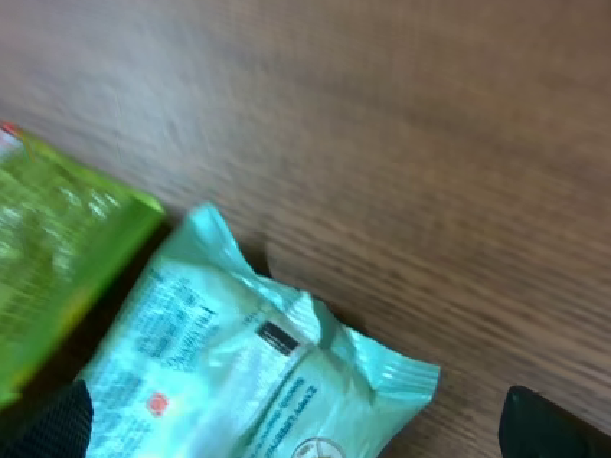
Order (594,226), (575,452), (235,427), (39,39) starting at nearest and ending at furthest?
(575,452)
(235,427)
(594,226)
(39,39)

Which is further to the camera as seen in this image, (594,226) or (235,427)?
(594,226)

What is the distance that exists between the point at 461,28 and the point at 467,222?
0.061 metres

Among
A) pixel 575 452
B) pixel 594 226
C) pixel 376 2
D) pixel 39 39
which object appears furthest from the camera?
pixel 39 39

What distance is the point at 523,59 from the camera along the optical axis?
14.1 centimetres

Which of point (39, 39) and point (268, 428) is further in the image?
point (39, 39)

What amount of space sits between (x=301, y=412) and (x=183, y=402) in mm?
28

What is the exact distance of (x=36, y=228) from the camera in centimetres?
12.6

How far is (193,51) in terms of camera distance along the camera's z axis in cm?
16.1

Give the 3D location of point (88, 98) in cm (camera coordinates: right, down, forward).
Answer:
(-7.8, -4.7, 16.6)

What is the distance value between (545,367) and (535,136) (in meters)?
0.066

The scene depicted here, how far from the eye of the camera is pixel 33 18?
0.175m

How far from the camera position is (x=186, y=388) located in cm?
10.8

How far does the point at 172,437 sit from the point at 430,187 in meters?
0.097

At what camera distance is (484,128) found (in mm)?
140

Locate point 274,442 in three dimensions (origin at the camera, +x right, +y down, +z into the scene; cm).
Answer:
(-0.7, 4.9, 10.6)

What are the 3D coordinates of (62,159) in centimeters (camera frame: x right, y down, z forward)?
(-7.3, -2.1, 13.9)

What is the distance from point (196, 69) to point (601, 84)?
126 mm

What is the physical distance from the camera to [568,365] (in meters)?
0.127

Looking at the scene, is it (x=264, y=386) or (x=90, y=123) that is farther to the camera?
(x=90, y=123)

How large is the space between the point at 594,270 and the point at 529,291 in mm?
18

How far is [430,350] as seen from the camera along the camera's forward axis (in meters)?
0.134

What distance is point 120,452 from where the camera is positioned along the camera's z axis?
10.9cm
